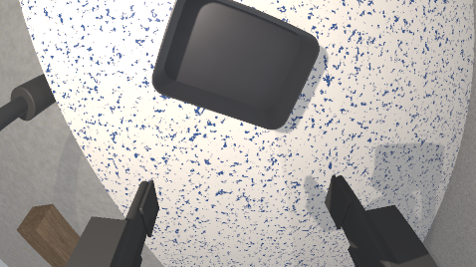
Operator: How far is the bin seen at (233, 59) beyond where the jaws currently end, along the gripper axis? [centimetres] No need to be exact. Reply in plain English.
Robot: In the pointing direction, the distance still to close between the jaws and the bin seen at (233, 59) is 36 centimetres.
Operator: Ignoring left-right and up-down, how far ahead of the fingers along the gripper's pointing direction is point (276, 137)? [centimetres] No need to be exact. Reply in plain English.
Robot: Projected onto the approach axis, the distance from the fingertips to point (276, 137) comes to 38 centimetres.
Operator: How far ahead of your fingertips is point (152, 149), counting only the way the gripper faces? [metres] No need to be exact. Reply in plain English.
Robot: Only counting the approach direction, point (152, 149) is forward of the fingertip plane by 0.37 metres.
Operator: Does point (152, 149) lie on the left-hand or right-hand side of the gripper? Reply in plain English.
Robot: In this image, point (152, 149) sits on the gripper's left.
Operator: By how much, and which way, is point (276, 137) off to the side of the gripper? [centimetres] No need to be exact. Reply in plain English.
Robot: The horizontal offset in the image from the tool tip to point (276, 137) is 11 centimetres to the right.
